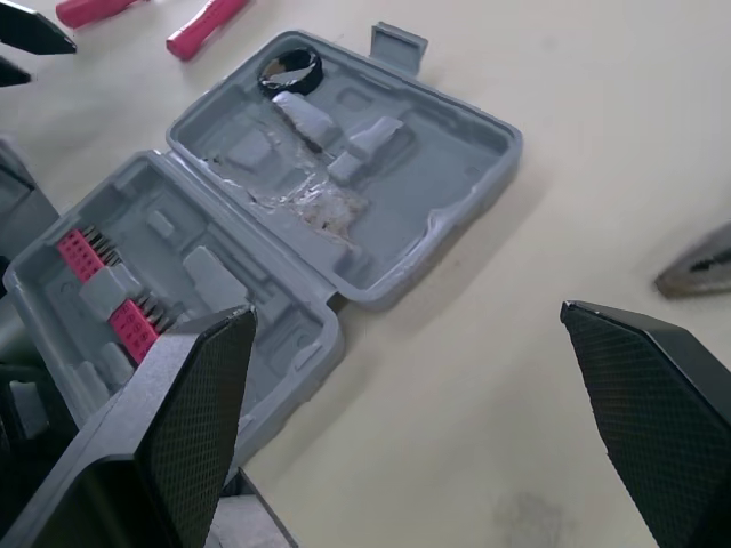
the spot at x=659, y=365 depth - 7 cm
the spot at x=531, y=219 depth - 22 cm
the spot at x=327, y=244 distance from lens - 23 cm
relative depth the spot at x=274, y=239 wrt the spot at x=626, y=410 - 16 cm
